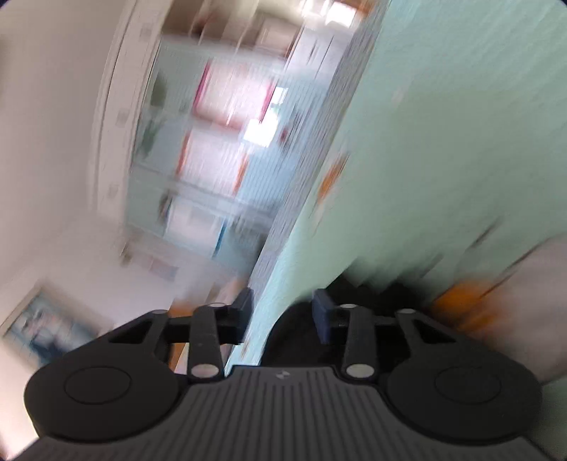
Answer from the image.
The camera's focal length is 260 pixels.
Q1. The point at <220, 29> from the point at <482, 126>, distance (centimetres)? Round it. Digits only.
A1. 268

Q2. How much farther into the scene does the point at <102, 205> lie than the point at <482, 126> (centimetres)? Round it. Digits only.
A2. 262

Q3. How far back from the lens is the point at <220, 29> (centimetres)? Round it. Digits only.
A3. 193

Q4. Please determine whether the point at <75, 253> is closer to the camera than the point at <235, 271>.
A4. Yes

